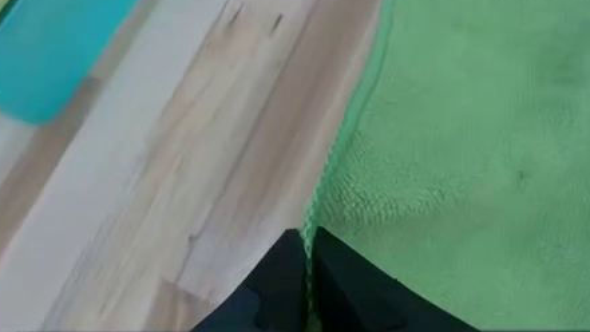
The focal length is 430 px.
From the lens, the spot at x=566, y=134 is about twenty centimetres away.
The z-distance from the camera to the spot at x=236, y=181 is twenty-three centimetres.
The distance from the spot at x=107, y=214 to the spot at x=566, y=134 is twenty-three centimetres.
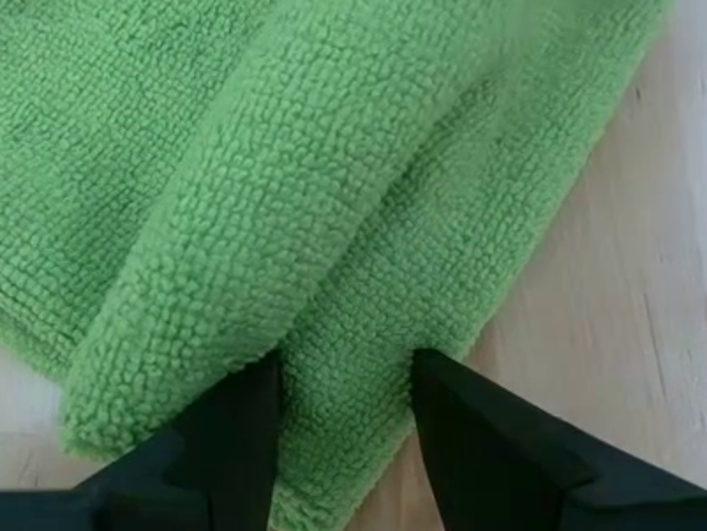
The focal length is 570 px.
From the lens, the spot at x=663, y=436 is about twelve centimetres away.
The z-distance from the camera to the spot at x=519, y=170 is twelve centimetres.
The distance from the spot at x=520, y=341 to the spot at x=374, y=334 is three centimetres.
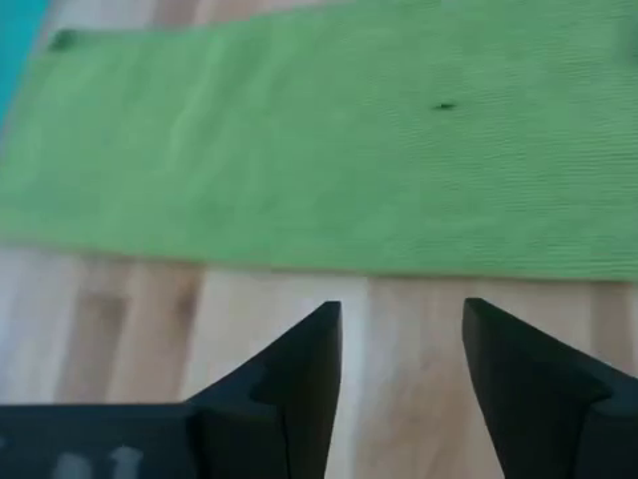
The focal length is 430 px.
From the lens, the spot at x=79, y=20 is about thirty-three centimetres away.
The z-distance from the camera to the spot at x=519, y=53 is twenty centimetres.
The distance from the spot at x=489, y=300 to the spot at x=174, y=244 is seventeen centimetres.
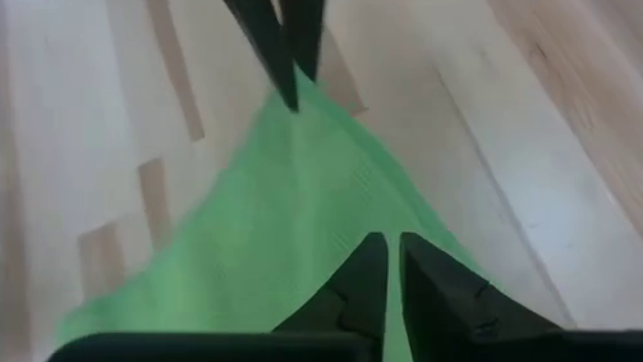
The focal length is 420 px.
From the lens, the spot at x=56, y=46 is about thirty centimetres away.
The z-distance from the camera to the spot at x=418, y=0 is twenty-four centimetres.
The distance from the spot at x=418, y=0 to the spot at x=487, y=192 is twelve centimetres.
